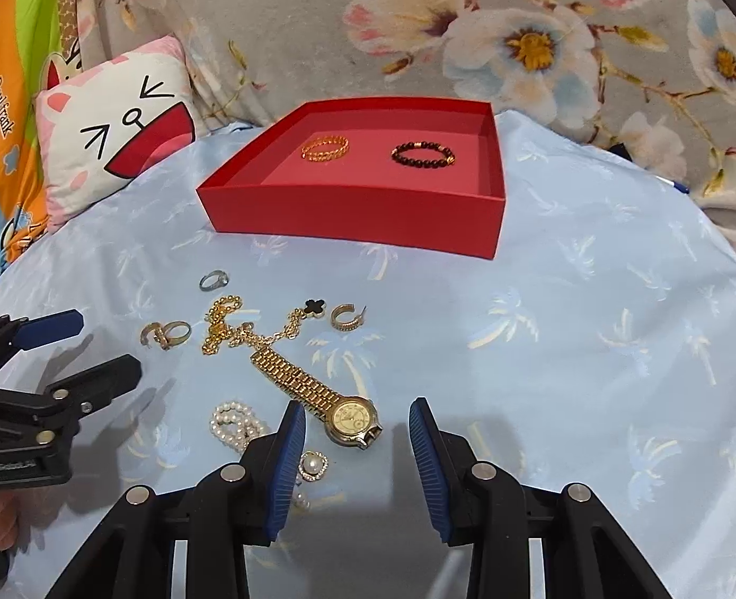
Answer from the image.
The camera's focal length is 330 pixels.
Locate the gold watch with one point. Answer in JSON. Answer: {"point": [322, 396]}
